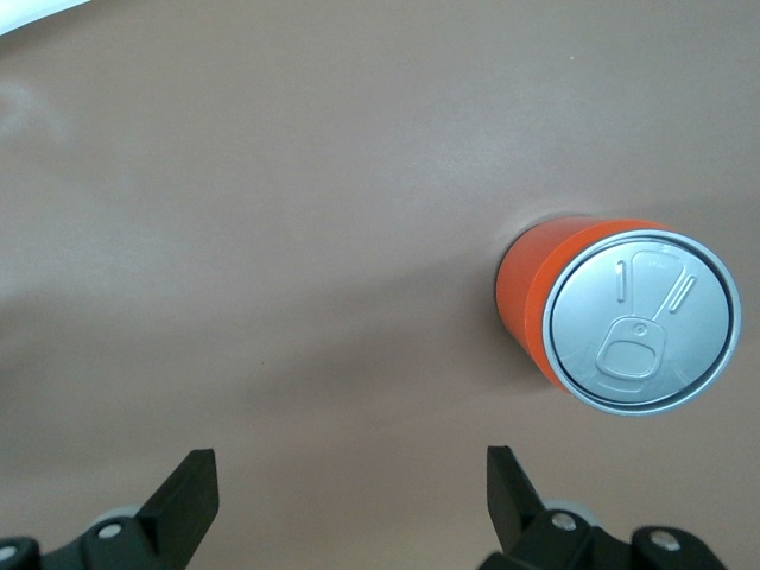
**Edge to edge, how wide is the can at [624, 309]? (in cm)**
16.4 cm

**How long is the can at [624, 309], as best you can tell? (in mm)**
246 mm

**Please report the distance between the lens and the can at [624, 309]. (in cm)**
39.7 cm

